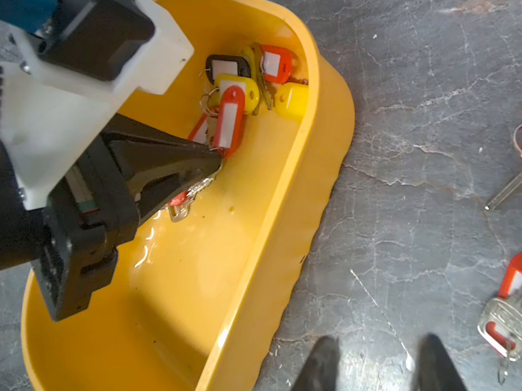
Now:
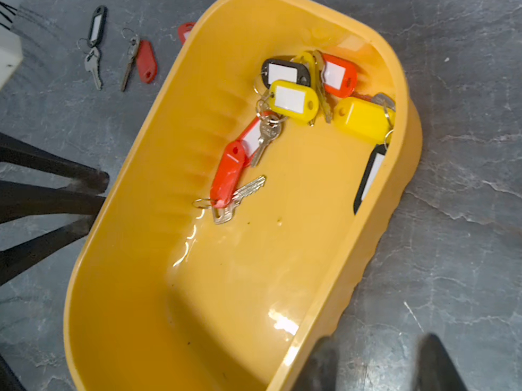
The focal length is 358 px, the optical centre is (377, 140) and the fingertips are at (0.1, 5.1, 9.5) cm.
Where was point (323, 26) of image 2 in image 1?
[252, 14]
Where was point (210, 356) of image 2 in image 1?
[174, 349]
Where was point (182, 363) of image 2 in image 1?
[146, 359]
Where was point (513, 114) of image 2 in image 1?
[436, 79]
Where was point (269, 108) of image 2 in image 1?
[214, 103]
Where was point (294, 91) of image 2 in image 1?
[235, 83]
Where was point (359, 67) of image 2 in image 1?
[291, 52]
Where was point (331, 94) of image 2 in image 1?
[270, 82]
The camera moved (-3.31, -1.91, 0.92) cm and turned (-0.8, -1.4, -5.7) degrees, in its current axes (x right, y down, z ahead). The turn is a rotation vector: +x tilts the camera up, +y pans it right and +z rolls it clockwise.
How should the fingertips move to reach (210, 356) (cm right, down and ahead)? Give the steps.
Match in image 1: (174, 349)
Lens distortion: small
Without the rotation = (174, 349) rotated by (0.8, 1.4, 5.7) degrees = (168, 319)
Disparity in x = 168 - 210 = -42 px
Pixels from centre = 168 - 377 = -209 px
Depth = (focal length × move right - pixels from centre × move ahead) / disparity = (358 × (-3.31) - (-209) × 0.92) / (-42) = (-1184.98 - (-192.28)) / (-42) = -992.7 / (-42) = 23.6 cm
Right of the camera ≈ -11.0 cm
Down from the camera ≈ 13.3 cm
Offset = (right, down, depth) - fingertips = (-11.0, 13.3, 23.6) - (0.1, 5.1, 9.5) = (-11.1, 8.2, 14.1) cm
If I closed now, would that point be between the fingertips? no
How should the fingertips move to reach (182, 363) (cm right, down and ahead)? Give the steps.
Match in image 1: (146, 359)
Lens distortion: small
Without the rotation = (146, 359) rotated by (0.8, 1.4, 5.7) degrees = (140, 326)
Disparity in x = 140 - 182 = -42 px
Pixels from centre = 140 - 377 = -237 px
Depth = (focal length × move right - pixels from centre × move ahead) / disparity = (358 × (-3.31) - (-237) × 0.92) / (-42) = (-1184.98 - (-218.04)) / (-42) = -966.94 / (-42) = 23.0 cm
Right of the camera ≈ -12.6 cm
Down from the camera ≈ 13.4 cm
Offset = (right, down, depth) - fingertips = (-12.6, 13.4, 23.0) - (0.1, 5.1, 9.5) = (-12.7, 8.3, 13.5) cm
If I closed now, would that point be between the fingertips? no
